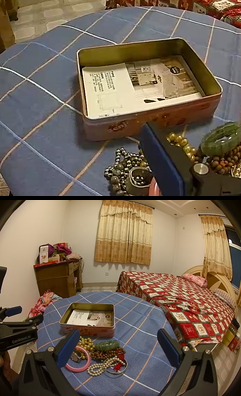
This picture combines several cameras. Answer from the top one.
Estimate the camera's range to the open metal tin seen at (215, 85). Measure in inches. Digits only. 12.1
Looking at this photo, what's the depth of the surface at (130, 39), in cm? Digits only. 45.8
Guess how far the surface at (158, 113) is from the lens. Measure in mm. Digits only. 272
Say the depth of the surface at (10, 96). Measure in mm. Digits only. 318
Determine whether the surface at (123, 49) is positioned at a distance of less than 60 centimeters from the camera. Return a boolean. True
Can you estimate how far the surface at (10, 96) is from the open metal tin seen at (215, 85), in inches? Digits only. 12.7
